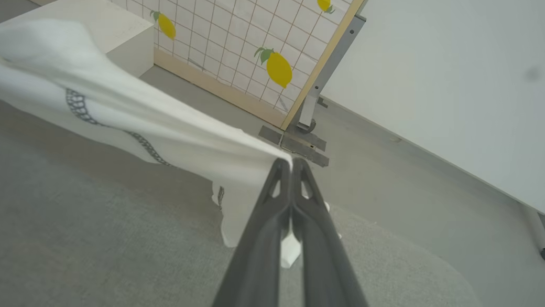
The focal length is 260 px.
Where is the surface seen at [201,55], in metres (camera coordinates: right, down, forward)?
(-0.205, -0.285, 0.744)

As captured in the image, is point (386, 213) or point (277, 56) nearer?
point (277, 56)

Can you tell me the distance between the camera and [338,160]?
34.77 inches

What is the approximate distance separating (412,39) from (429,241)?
24.46 inches

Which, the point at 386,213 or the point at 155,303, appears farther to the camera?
the point at 386,213

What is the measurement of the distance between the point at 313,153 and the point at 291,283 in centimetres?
62.6

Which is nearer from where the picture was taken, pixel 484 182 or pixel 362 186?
pixel 362 186

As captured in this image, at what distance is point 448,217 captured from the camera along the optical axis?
90.2 cm

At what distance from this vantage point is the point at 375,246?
1.007 feet

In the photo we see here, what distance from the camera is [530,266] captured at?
89.0 cm

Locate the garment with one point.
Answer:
(102, 104)

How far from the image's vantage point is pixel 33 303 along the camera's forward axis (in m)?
0.168

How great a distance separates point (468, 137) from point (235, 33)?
0.859 meters

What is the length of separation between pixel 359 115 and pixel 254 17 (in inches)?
21.31

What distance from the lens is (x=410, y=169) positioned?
98.7 centimetres

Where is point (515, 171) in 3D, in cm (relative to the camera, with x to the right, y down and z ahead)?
(91.4, 7.0, 91.7)

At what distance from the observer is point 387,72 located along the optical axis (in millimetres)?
805

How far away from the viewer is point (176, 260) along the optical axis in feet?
0.703
